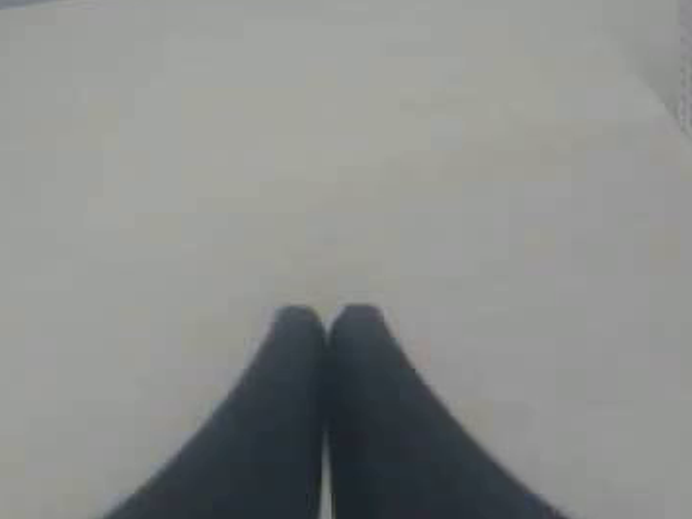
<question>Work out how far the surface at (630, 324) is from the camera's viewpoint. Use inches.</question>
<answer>14.4 inches</answer>
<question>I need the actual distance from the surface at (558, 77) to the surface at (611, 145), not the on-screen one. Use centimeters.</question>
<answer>6.5 centimeters</answer>
